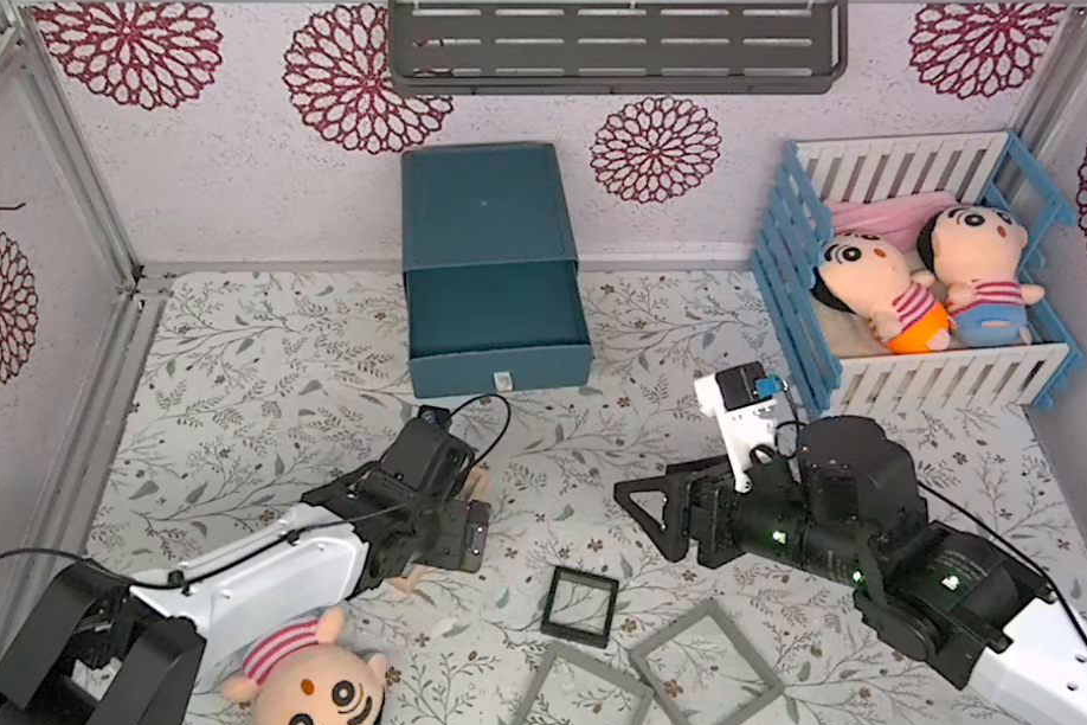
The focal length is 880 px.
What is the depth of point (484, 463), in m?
1.042
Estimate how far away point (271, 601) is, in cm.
55.4
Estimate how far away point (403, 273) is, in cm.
93.6
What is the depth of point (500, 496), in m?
1.014
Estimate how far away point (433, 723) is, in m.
0.852
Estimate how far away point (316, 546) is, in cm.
60.0
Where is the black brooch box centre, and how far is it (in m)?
(579, 605), 0.930 m
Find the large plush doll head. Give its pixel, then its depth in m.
(317, 714), 0.767 m
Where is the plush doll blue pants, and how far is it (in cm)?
(976, 249), 104.5 cm
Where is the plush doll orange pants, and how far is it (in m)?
(864, 276), 1.049 m
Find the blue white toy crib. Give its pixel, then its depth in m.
(893, 270), 1.038 m
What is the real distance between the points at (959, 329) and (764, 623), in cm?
42.9
